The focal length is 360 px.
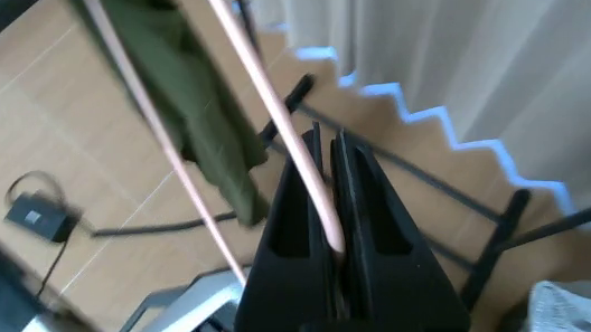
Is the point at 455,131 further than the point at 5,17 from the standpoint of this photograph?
No

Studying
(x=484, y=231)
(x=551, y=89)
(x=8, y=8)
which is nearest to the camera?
(x=551, y=89)

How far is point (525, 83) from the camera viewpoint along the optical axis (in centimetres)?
76.2

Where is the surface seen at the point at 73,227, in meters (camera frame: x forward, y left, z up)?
(1.167, 0.704, -0.195)

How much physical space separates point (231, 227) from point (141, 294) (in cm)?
32.1

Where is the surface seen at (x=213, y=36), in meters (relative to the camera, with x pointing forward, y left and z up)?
(1.320, 0.297, 0.472)

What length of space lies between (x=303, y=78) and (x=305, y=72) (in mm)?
27

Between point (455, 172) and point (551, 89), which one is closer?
point (551, 89)

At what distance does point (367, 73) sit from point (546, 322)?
71.6 centimetres

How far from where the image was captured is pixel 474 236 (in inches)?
38.09

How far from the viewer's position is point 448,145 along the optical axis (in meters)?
1.05

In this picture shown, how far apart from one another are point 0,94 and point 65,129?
35.5cm

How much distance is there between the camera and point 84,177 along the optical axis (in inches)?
48.01

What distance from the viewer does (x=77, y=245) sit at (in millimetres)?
1149

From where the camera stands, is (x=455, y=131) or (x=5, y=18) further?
(x=5, y=18)

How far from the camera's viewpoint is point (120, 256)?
3.656ft

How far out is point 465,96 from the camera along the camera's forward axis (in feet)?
3.17

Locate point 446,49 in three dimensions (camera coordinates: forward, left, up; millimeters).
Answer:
(773, -325, 251)

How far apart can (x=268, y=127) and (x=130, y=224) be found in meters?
0.52

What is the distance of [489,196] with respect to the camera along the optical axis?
994 mm

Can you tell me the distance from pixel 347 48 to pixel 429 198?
488 mm

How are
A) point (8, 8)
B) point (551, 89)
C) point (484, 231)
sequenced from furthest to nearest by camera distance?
point (8, 8) → point (484, 231) → point (551, 89)

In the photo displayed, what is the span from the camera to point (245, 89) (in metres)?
1.23
